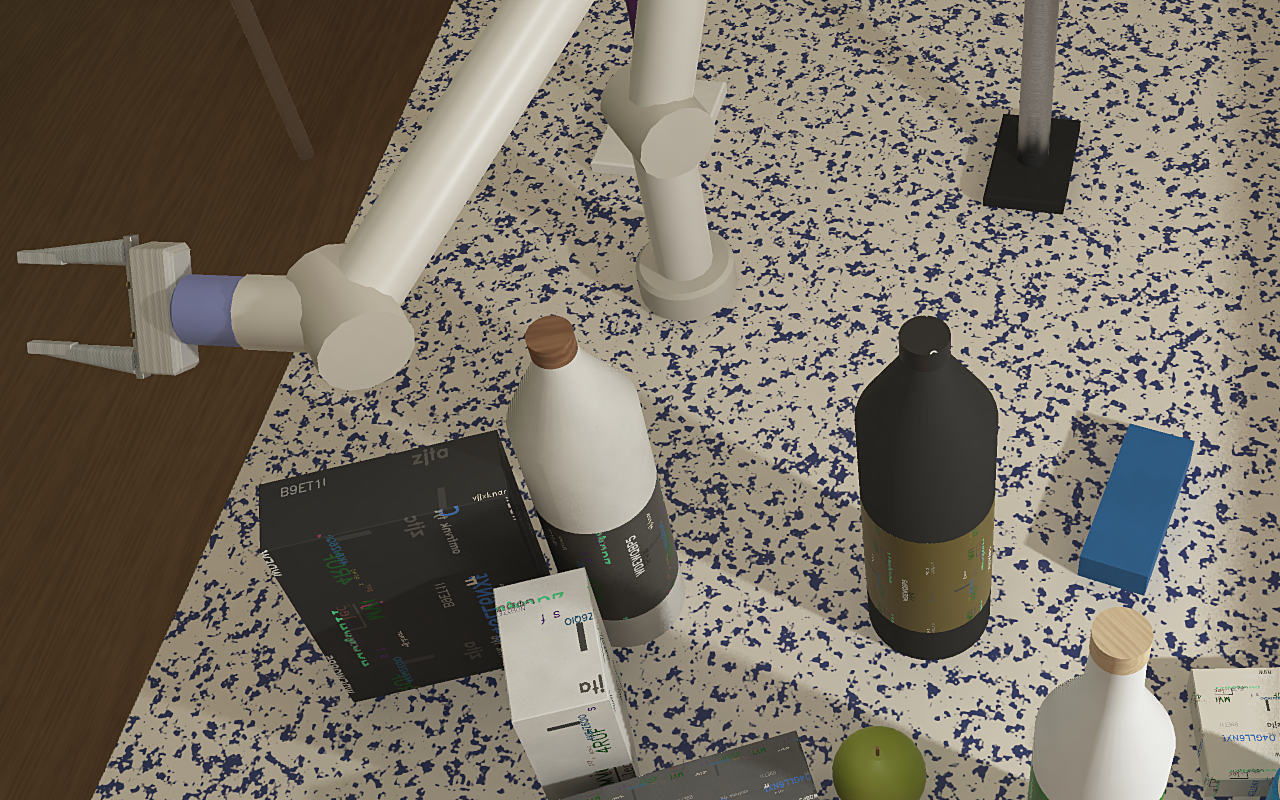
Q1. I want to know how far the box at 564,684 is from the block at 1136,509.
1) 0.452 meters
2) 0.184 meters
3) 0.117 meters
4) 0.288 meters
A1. 1) 0.452 meters

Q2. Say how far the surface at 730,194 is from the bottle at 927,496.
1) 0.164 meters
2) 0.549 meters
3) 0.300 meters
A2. 2) 0.549 meters

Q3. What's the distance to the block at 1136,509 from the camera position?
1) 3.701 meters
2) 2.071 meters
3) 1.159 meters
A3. 3) 1.159 meters

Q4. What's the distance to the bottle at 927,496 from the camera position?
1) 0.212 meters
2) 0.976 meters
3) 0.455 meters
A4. 2) 0.976 meters

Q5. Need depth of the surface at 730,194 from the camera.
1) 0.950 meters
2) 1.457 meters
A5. 2) 1.457 meters

